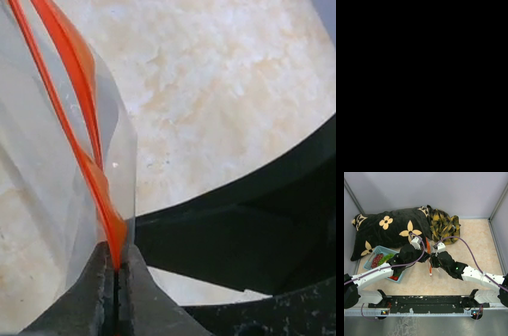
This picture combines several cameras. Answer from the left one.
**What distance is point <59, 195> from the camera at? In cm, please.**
34.0 cm

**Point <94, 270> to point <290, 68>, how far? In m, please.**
0.488 m

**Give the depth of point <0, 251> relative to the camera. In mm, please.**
302 mm

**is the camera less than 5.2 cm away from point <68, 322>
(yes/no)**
no

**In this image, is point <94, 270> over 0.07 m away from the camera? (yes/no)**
yes

